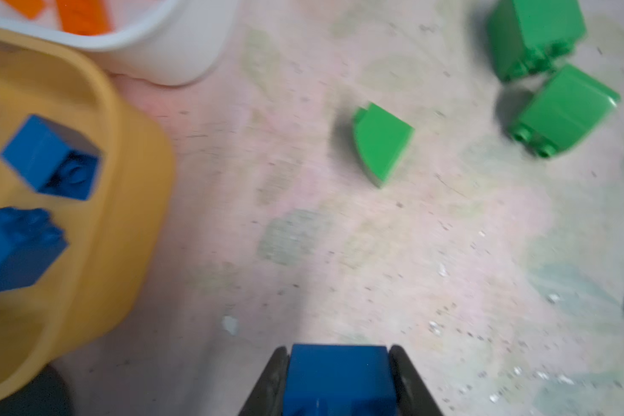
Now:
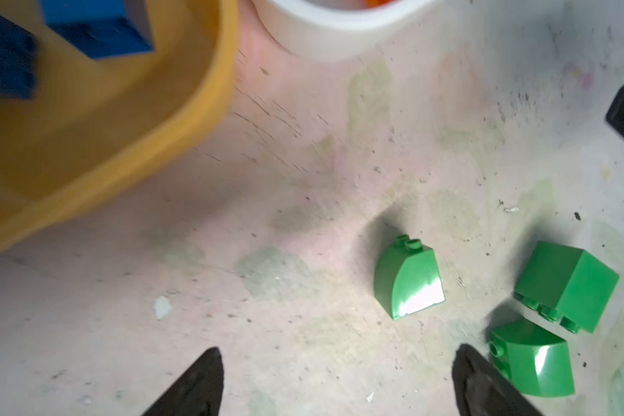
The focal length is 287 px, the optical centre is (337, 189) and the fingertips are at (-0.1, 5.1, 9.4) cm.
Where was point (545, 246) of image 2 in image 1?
[490, 18]
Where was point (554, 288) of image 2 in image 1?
[516, 33]
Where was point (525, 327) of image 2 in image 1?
[538, 96]
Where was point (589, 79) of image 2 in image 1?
out of view
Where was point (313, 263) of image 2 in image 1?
[311, 204]
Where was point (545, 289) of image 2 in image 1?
[512, 43]
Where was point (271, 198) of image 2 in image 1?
[248, 187]
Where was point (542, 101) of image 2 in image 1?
out of view
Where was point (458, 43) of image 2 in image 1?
out of view
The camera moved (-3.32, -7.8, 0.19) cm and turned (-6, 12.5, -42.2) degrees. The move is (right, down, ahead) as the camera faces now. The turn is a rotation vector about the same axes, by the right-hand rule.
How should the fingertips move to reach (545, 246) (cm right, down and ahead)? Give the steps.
Match in image 1: (490, 18)
Lens distortion: small, but non-square pixels can throw off triangulation
Depth by eye: about 19.7 cm
Right of the camera: about 14.3 cm
Down from the camera: about 3.6 cm
Offset = (right, down, depth) - fingertips = (14.3, 3.6, 19.7) - (-0.1, 5.1, 9.4) = (14.4, -1.5, 10.3) cm
Would closing now pinch that exact spot? no
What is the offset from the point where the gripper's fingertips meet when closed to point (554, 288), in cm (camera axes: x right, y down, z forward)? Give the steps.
Match in image 1: (516, 33)
Lens distortion: small, but non-square pixels can throw off triangulation
Depth by eye: about 17.6 cm
Right of the camera: about 13.3 cm
Down from the camera: about 5.6 cm
Offset = (right, down, depth) - fingertips = (13.3, 5.6, 17.6) - (-0.1, 5.1, 9.4) = (13.4, 0.5, 8.2) cm
Would closing now pinch that exact spot? no
